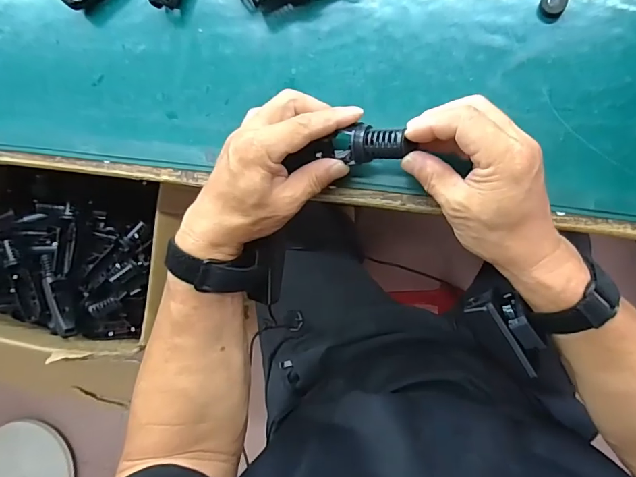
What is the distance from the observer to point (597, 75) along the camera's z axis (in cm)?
31.8

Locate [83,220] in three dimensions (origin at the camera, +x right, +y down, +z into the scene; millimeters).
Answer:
(-330, -28, 657)

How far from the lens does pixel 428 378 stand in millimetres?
431

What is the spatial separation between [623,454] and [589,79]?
0.959 ft

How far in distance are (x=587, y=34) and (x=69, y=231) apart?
0.669 metres

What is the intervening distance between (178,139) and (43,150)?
138 mm

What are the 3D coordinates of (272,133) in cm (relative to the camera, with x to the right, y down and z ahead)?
(-3.1, -7.5, 31.0)

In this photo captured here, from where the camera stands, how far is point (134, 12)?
430 millimetres

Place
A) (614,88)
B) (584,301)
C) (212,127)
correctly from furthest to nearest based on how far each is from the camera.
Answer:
(212,127), (614,88), (584,301)

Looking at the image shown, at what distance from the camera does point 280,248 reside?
0.389 metres

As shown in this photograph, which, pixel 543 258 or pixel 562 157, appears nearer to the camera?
pixel 543 258

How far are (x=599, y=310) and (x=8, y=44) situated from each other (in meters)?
0.573

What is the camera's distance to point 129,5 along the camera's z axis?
43.2cm

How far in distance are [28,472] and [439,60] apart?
5.112ft

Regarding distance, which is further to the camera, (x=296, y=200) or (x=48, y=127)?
(x=48, y=127)

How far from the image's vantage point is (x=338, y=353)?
21.42 inches

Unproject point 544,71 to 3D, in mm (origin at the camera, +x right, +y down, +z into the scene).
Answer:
(186, -137, 327)

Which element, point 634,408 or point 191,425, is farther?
point 191,425

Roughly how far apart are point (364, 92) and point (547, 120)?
0.505 feet

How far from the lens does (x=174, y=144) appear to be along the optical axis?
40.5 cm

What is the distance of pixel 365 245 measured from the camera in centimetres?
105.8

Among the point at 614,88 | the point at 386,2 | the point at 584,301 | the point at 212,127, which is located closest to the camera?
the point at 584,301

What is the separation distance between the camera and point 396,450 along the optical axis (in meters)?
0.295
